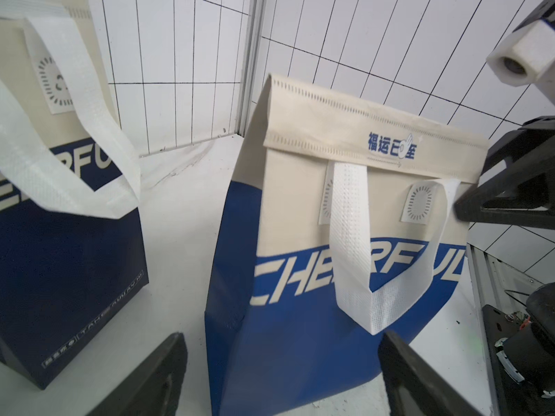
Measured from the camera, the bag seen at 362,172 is 12.9 centimetres away.
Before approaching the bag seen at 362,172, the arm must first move 4.9 centimetres right and 4.7 centimetres up.
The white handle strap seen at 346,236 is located 6.3 centimetres from the end effector's fingertips.
